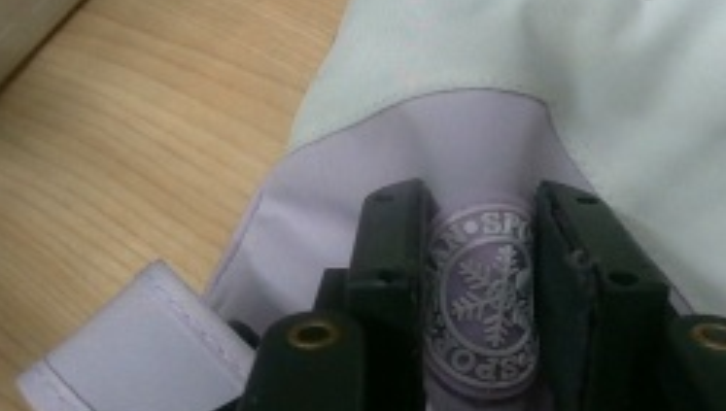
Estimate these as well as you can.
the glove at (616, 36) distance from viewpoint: 0.11 meters
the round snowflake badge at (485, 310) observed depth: 0.09 meters
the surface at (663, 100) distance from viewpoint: 0.11 meters
